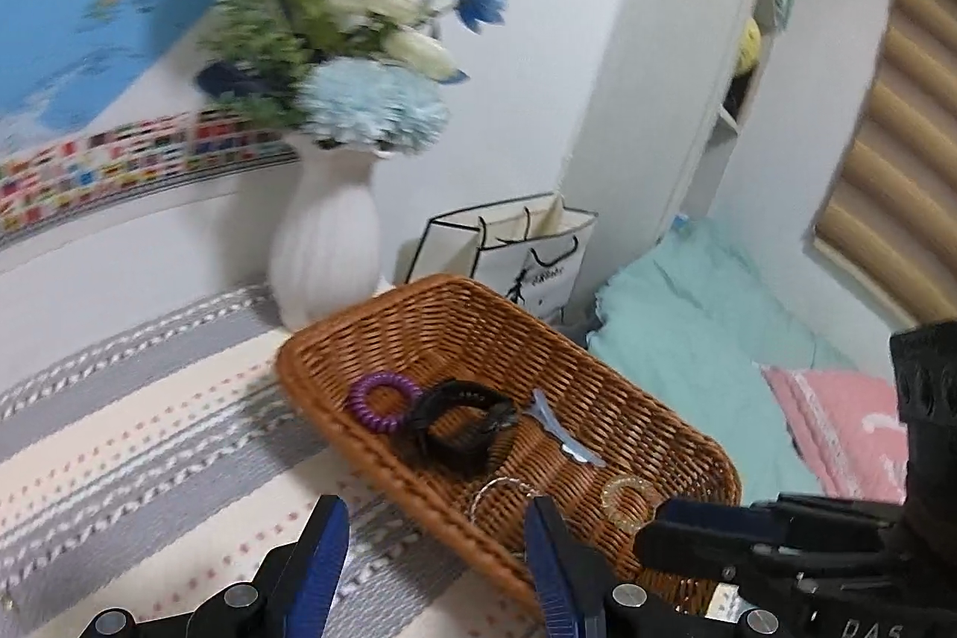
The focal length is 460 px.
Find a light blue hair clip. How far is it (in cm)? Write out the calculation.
Location: (563, 436)
Endpoints: (532, 400), (587, 463)
Span in the image = √((587 − 532)² + (463 − 400)²) = 84 px
True span ≈ 6.2 cm
Depth = focal length × true span / span in the image = 460 × 6.2 / 84 = 34.0 cm
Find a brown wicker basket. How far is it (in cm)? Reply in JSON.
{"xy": [622, 391], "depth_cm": 31.9}
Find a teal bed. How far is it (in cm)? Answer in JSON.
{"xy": [697, 339], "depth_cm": 58.2}
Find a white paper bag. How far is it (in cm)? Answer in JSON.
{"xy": [518, 264], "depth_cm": 56.5}
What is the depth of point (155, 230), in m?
0.293
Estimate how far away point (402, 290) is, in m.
0.337
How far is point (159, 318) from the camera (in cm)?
33.4
